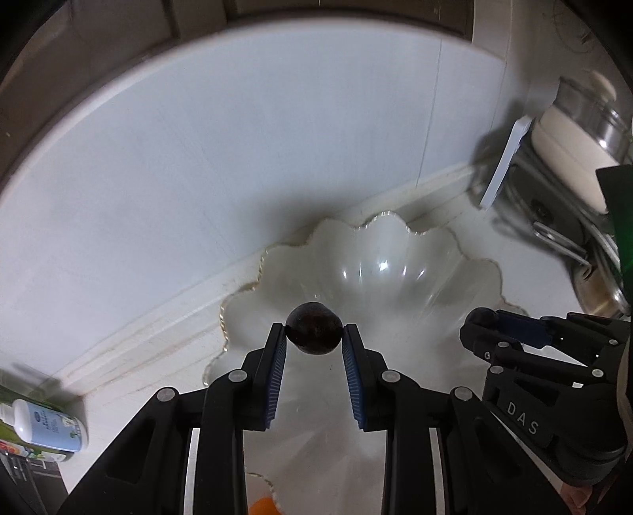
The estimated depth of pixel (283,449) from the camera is 18.2 centimeters.
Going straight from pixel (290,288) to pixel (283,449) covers 15.8 centimeters.
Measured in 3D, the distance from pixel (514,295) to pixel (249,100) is 36.0 centimeters.
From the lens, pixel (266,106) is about 13.0 centimeters away.
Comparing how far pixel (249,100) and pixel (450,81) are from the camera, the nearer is pixel (249,100).
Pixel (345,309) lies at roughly 24.7 centimeters from the camera.
